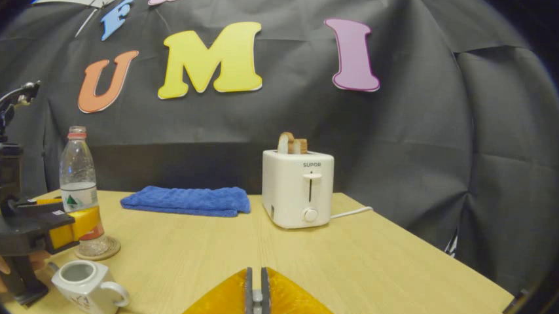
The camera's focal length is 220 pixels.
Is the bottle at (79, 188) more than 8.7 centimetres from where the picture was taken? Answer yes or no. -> Yes.
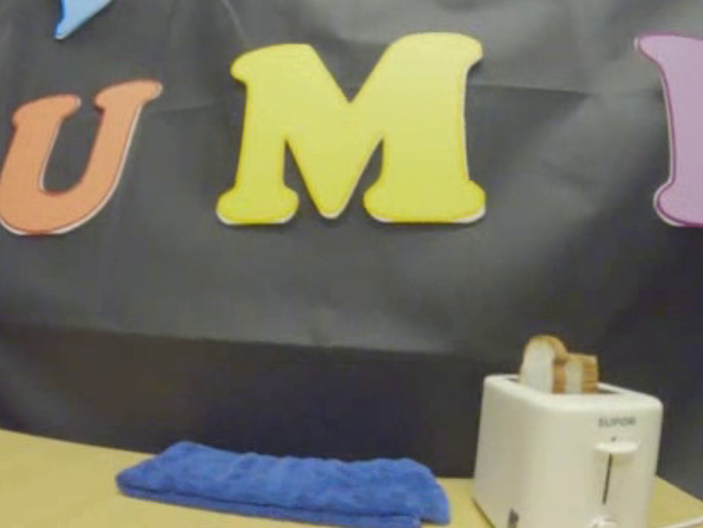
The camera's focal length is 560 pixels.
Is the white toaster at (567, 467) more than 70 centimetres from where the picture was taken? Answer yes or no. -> No.
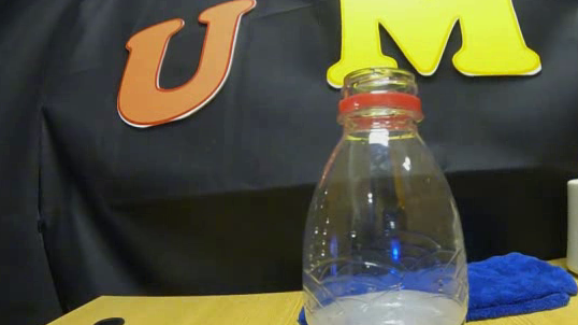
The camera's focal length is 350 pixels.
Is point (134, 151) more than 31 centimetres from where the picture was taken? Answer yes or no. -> Yes.
